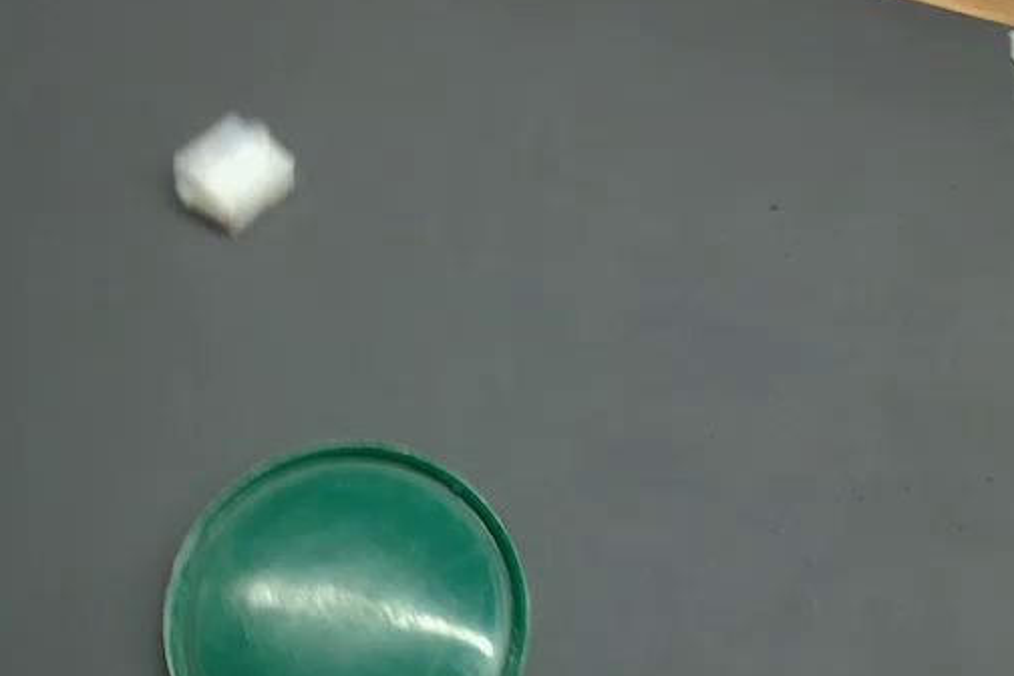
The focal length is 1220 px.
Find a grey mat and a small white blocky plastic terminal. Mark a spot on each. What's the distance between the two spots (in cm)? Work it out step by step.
Grey mat: at (781, 415), depth ≈ 34.6 cm
Small white blocky plastic terminal: at (234, 172), depth ≈ 34.7 cm
Gap in the image plane ≈ 16.9 cm
Depth gap = 34.7 - 34.6 = 0.1 cm
Distance = √(gap in the image plane² + depth gap²) = √(16.9² + 0.1²) = 16.9 cm
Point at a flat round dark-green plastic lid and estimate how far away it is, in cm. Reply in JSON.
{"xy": [347, 620], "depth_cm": 30.1}
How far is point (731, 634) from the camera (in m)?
0.32
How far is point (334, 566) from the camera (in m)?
0.31
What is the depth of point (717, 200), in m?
0.38
